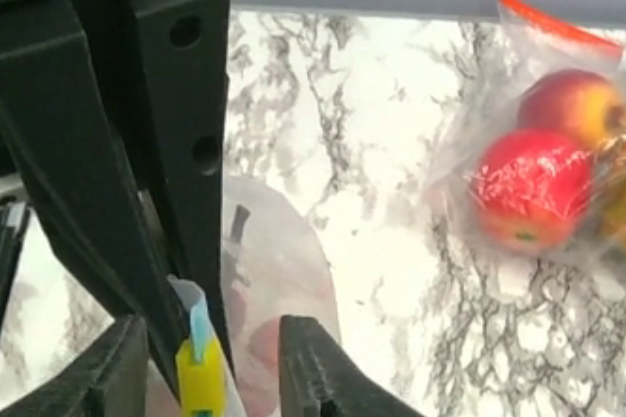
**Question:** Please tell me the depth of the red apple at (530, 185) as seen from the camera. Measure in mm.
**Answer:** It's about 475 millimeters away.

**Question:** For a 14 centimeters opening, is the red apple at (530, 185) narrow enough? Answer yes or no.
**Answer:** yes

